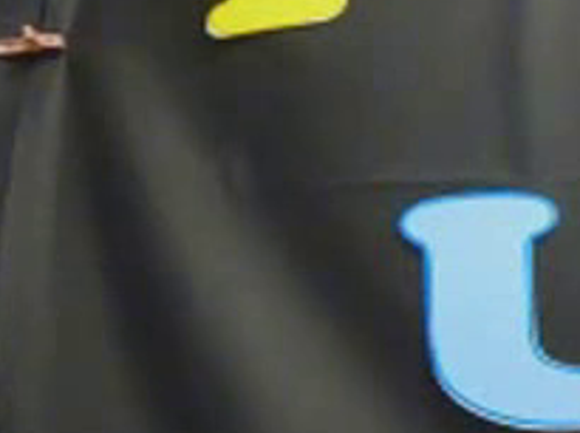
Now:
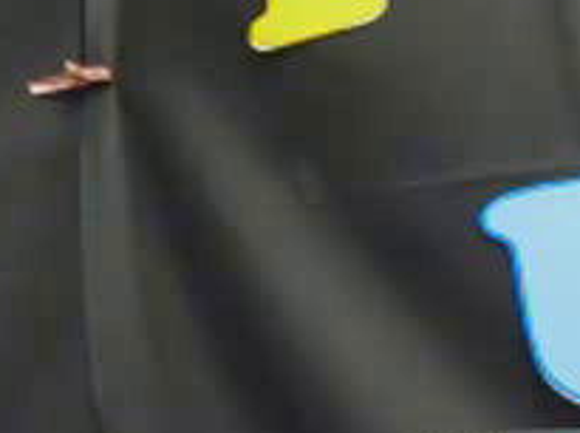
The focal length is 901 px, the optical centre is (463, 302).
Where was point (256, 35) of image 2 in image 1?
[214, 21]
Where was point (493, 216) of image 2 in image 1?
[412, 221]
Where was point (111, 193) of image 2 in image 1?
[44, 160]
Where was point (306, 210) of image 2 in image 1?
[232, 195]
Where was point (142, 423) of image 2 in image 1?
[36, 388]
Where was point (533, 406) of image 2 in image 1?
[422, 407]
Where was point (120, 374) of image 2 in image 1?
[26, 337]
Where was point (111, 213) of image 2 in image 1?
[40, 176]
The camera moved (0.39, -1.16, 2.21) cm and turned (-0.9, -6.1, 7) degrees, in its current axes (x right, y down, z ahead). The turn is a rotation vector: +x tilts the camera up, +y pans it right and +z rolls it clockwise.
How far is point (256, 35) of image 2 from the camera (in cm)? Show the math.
Match in image 1: (214, 21)
Lens distortion: too large to triangulate
Depth ≈ 108.4 cm
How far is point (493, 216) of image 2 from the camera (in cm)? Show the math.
Match in image 1: (412, 221)
Lens distortion: too large to triangulate
Depth ≈ 95.4 cm
